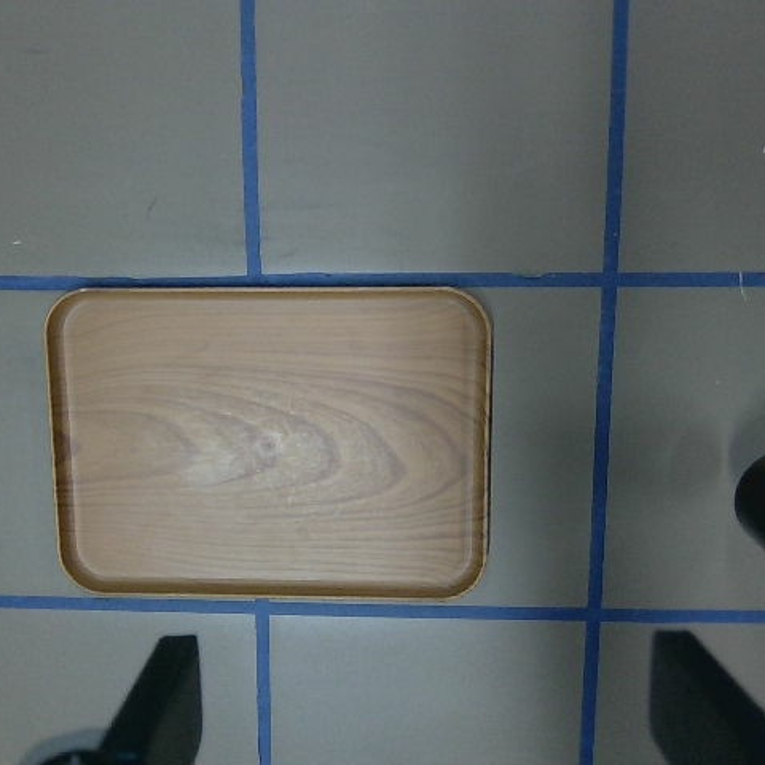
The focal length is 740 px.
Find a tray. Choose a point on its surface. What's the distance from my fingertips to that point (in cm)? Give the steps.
Where the fingertips would meet: at (420, 649), depth ≈ 16.0 cm
Tray: at (260, 442), depth ≈ 52.9 cm
Ahead = object depth − fingertip depth = 52.9 − 16.0 = 36.9 cm
Right of the fingertips ≈ -8.7 cm
Down from the fingertips ≈ -1.5 cm
Distance = √(ahead² + right² + down²) = √(36.9² + (-8.7)² + (-1.5)²) = 37.9 cm
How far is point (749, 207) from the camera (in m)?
0.49
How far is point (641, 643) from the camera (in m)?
0.54
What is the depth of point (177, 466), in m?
0.54
